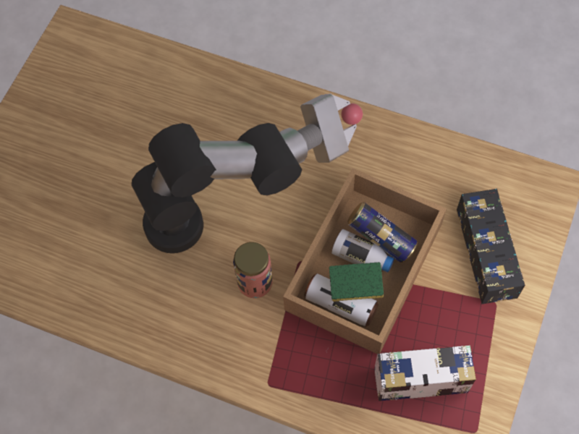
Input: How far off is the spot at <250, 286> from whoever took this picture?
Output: Approx. 173 centimetres
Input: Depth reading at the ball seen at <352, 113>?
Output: Approx. 181 centimetres
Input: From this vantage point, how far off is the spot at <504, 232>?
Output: Approx. 176 centimetres
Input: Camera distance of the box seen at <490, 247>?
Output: Approx. 175 centimetres
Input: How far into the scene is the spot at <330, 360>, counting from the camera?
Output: Approx. 174 centimetres
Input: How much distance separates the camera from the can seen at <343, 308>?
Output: Approx. 173 centimetres
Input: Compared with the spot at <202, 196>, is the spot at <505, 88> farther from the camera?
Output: Yes
